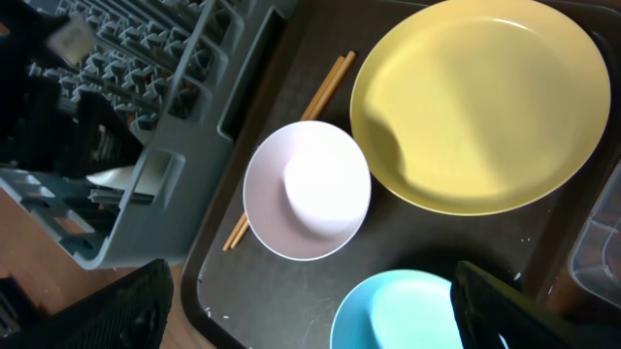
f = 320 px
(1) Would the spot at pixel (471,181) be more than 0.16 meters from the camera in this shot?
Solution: yes
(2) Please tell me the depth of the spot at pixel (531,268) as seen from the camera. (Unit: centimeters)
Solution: about 23.2 centimeters
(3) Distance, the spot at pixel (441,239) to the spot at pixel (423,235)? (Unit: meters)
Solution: about 0.015 meters
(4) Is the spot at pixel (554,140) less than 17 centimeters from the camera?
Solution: no
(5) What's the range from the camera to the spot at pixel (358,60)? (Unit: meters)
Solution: about 0.317 meters
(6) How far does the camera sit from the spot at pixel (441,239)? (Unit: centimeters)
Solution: about 26.1 centimeters
